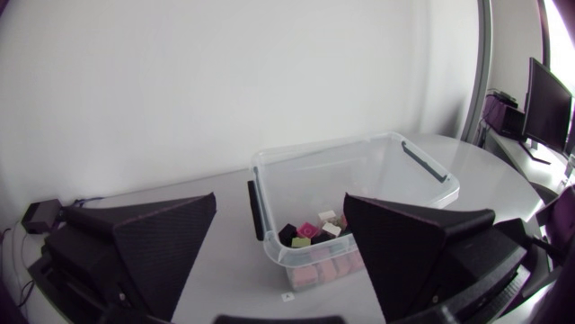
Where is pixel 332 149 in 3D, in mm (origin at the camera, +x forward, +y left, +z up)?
(334, -90, -5)

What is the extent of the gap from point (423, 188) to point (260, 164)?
0.926 ft

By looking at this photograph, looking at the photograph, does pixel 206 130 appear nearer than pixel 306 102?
Yes

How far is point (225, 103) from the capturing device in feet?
1.60

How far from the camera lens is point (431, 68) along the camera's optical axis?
0.69 meters

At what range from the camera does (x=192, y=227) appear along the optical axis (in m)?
0.08

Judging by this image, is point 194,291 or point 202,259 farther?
point 202,259

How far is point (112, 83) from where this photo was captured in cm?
35.6

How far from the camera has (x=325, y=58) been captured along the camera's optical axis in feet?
1.70

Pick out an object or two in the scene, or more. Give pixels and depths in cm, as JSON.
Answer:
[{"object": "container", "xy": [422, 171], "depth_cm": 28.6}]

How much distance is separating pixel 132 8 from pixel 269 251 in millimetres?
545

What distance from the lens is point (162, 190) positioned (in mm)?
503

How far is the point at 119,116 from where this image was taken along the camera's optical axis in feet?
1.30

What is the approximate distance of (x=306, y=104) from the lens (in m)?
0.57

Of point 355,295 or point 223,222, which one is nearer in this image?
point 355,295

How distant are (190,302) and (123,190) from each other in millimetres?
428

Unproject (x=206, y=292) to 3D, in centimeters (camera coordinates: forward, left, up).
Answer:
(26.3, 12.3, -24.6)

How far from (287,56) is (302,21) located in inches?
4.14
